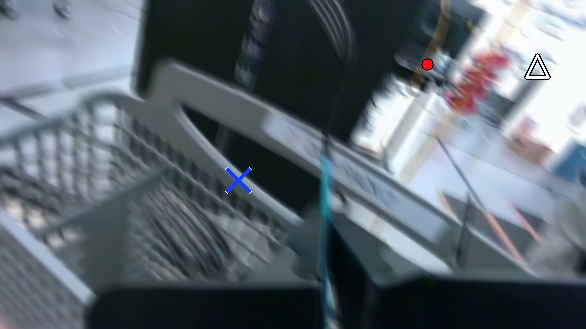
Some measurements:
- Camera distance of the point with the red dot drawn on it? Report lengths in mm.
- 2240 mm
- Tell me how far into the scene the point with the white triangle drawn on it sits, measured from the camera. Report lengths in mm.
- 4646 mm
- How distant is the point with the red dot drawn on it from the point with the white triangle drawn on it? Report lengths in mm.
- 3800 mm
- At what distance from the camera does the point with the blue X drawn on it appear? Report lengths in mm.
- 180 mm
